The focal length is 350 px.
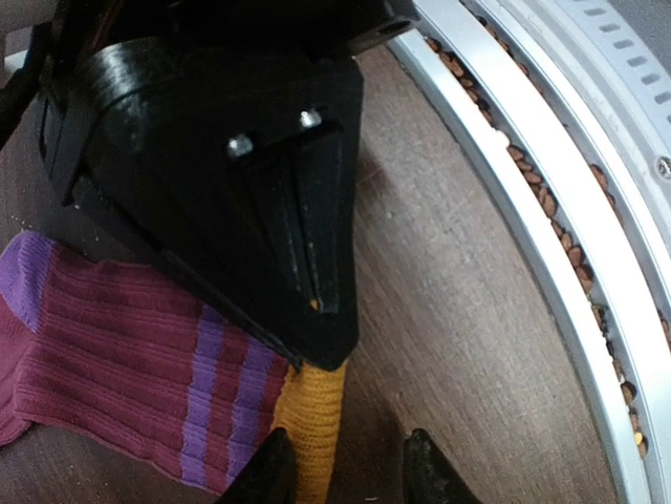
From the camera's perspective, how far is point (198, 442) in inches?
4.14

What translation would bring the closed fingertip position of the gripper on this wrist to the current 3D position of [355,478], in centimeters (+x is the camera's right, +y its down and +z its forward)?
(0.3, 2.0, 1.2)

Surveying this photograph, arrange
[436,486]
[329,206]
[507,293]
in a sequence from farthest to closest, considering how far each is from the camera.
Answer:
[507,293]
[329,206]
[436,486]

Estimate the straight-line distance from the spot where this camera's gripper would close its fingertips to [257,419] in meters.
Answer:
0.031

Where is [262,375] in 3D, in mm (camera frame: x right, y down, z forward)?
(-26, 36, 108)

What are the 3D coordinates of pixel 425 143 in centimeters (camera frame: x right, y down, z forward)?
(2.9, -4.2, 11.9)

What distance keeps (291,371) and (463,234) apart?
71mm

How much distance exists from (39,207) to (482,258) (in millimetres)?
209

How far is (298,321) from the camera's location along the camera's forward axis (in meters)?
0.080

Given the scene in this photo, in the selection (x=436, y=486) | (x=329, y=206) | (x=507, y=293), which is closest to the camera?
(x=436, y=486)

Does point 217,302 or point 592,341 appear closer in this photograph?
point 217,302

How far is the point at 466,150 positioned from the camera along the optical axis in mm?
117

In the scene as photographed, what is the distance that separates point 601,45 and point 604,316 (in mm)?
125

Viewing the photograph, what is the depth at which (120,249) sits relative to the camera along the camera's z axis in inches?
4.95

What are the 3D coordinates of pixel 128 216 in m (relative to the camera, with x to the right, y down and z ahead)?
(-0.046, -0.010, 0.065)

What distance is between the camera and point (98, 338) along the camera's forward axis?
4.55 inches

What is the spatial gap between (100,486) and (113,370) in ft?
0.213

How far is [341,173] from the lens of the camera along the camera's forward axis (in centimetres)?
8.4

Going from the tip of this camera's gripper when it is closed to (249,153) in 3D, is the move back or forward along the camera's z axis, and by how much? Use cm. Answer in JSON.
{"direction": "back", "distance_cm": 3.4}

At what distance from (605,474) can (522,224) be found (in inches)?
4.12

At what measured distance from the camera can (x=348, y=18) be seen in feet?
0.198

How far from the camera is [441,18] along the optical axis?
12.6 cm

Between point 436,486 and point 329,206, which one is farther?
point 329,206

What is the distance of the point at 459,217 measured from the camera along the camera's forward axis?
0.114 meters

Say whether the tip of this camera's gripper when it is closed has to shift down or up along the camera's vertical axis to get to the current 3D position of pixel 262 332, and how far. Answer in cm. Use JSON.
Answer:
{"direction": "up", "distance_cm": 3.5}

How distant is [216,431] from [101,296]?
2.75 inches

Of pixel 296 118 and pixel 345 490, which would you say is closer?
pixel 296 118
